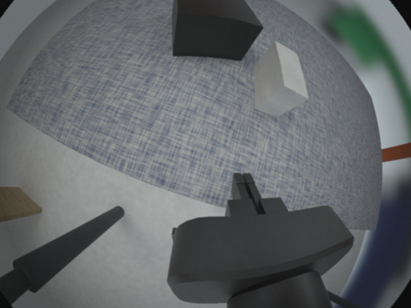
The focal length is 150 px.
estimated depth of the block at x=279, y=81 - 18.8 centimetres
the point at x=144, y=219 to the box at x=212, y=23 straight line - 109.9 centimetres
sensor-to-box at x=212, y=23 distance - 16.9 centimetres
